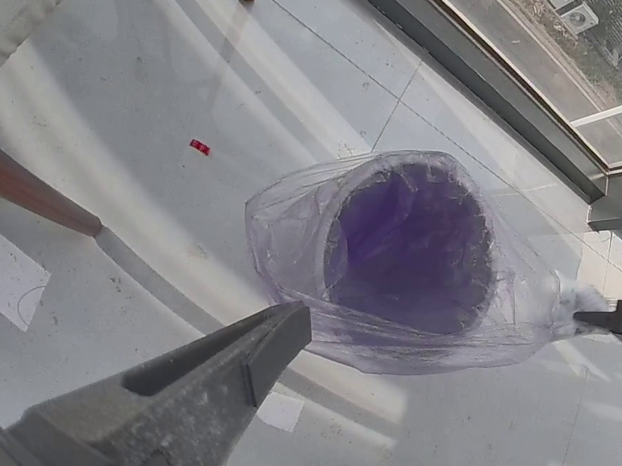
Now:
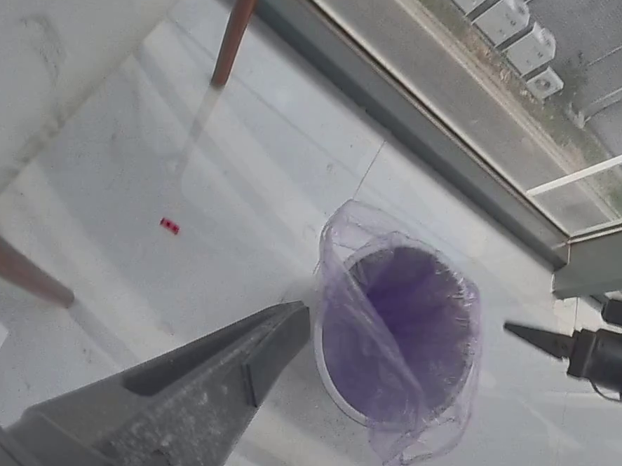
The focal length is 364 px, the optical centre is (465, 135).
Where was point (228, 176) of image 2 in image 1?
[260, 100]
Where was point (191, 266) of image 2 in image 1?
[223, 190]
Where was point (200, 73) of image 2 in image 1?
out of view
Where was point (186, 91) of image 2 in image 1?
[214, 9]
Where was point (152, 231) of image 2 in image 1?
[182, 153]
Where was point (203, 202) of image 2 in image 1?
[235, 127]
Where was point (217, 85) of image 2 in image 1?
[245, 3]
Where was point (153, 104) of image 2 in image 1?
[183, 31]
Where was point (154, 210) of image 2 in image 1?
[184, 132]
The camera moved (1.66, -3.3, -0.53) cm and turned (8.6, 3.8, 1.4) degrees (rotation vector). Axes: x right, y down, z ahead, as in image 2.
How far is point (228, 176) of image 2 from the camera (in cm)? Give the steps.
Match in image 1: (260, 100)
Lens distortion: too large to triangulate
Estimated depth ~ 50.3 cm
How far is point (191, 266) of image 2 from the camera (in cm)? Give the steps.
Match in image 1: (223, 190)
Lens distortion: too large to triangulate
Estimated depth ~ 41.8 cm
